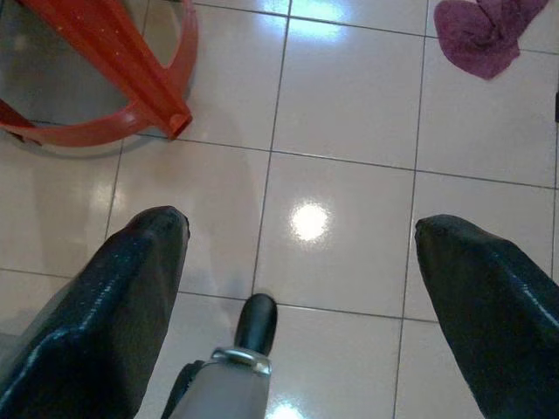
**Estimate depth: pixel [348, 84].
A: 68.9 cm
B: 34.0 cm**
A: 68.9 cm

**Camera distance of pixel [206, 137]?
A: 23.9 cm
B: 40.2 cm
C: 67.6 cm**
C: 67.6 cm

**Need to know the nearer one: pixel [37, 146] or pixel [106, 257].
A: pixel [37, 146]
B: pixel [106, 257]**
B: pixel [106, 257]

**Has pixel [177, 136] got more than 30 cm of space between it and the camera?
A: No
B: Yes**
B: Yes

